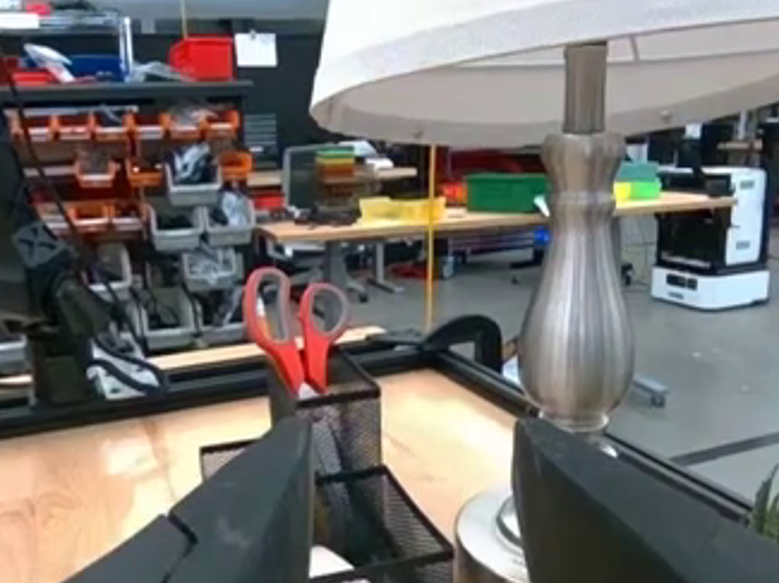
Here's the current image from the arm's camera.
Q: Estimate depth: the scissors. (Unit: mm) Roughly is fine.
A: around 528 millimeters
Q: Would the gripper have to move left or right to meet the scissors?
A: left
